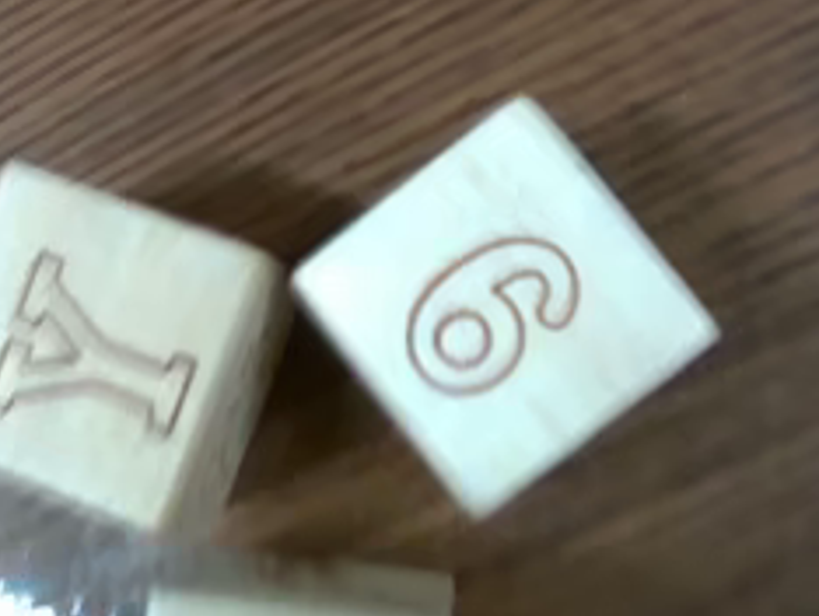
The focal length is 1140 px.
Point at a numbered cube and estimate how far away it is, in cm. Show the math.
Location: (113, 334)
Edges: (55, 493), (157, 213)
Size in the image = sqrt((157 - 55)**2 + (493 - 213)**2) = 298 px
Real size ~ 3.0 cm
Depth = focal length * real size / size in the image = 1140 * 3.0 / 298 = 11.5 cm
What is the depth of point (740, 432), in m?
0.135
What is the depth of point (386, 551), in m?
0.140
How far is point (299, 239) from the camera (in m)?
0.141
